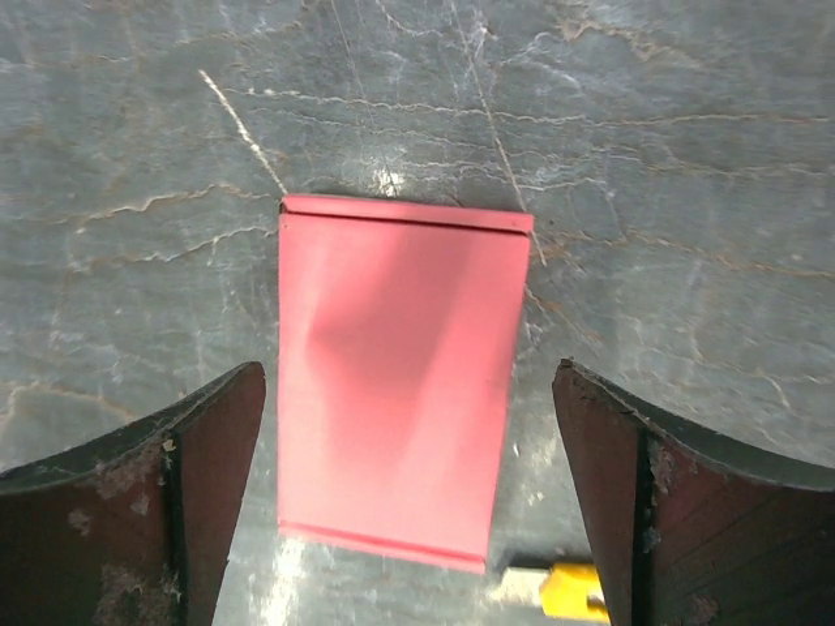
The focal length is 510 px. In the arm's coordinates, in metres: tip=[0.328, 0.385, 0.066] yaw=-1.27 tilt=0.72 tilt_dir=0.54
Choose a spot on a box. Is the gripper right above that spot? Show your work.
Box: at (398, 378)
Going straight down, the gripper lands at: (420, 357)
Offset right in the picture: about -0.008 m
Offset up in the picture: about -0.008 m
Picture right, in the arm's axes = (cos(yaw), sin(yaw)) = (cos(-1.27), sin(-1.27)) = (0.296, -0.955)
Picture up, in the arm's axes = (-sin(yaw), cos(yaw)) = (0.955, 0.296)
Move = offset right * picture right + offset up * picture up = -0.008 * (0.296, -0.955) + (-0.008) * (0.955, 0.296) = (-0.010, 0.005) m
New position = tip + move = (0.328, 0.385) + (-0.010, 0.005) = (0.318, 0.390) m
Distance to move = sqrt((-0.010)^2 + 0.005^2) = 0.011 m
Lined up (within 0.02 m)? 0.011 < 0.02, so yes
